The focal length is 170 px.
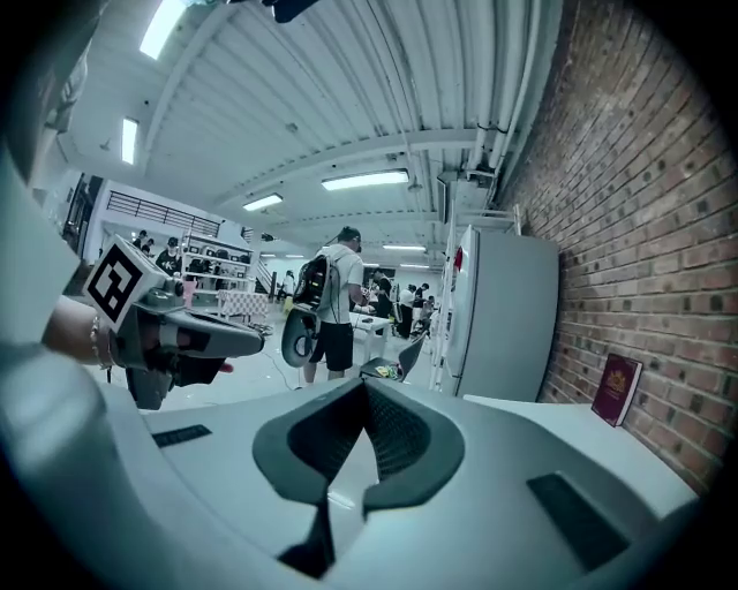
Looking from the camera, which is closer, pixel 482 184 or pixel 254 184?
pixel 482 184

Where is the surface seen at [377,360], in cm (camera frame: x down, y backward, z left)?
(65.4, -163.3, -9.9)

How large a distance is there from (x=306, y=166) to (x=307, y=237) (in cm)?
240.3

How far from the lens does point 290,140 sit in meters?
1.759

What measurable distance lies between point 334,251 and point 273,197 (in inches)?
94.23

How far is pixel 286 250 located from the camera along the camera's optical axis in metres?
4.337

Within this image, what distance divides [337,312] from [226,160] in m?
3.212

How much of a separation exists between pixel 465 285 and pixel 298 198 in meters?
3.686

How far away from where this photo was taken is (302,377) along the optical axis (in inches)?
72.36

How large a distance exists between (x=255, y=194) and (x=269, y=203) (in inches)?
21.61

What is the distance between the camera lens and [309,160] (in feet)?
6.756

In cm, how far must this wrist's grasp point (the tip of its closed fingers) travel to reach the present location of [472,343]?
93.7

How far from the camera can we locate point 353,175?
2.009 meters

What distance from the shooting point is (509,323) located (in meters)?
0.760

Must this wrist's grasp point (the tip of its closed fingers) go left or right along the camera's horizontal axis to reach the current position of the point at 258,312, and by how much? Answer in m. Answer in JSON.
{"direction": "left", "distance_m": 2.209}

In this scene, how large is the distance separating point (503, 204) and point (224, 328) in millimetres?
2581

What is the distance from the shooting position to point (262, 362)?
200.9 cm

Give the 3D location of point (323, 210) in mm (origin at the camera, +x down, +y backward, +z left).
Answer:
(-1956, -3818, 1037)

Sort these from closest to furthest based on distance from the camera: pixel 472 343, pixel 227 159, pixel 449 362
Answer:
pixel 472 343 → pixel 449 362 → pixel 227 159

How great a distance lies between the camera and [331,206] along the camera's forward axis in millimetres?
3620

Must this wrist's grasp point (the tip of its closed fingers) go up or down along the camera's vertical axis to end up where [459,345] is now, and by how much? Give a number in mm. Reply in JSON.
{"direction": "down", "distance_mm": 232}

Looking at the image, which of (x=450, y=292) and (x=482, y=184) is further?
(x=482, y=184)

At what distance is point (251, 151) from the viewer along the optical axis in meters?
1.888

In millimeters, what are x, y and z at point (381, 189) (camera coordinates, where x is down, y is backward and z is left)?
(-1838, -2816, -241)

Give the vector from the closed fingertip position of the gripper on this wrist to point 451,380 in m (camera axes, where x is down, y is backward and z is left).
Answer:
(0.438, -0.752, -0.476)

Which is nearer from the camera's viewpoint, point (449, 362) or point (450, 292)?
point (449, 362)

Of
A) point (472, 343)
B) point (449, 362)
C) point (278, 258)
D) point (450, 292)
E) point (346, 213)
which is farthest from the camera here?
point (278, 258)
